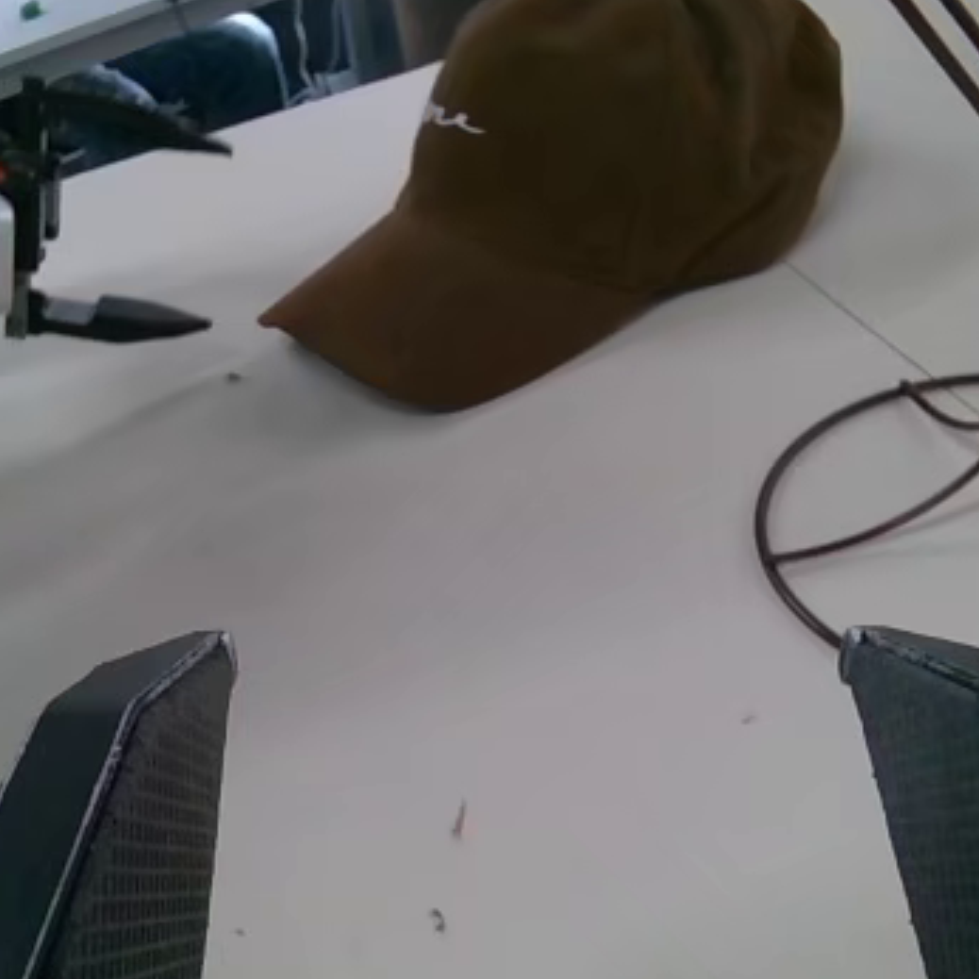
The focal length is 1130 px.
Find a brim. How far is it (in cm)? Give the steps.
Position in the image: (423, 312)
Edges: (419, 407), (479, 245)
Size in the image = √((479 - 419)² + (407 - 245)²) = 173 px
True size ≈ 7.5 cm
Depth = focal length · true size / size in the image = 1130 · 7.5 / 173 = 49.0 cm
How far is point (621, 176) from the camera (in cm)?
44.7
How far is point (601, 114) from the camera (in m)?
0.440
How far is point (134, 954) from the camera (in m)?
0.071
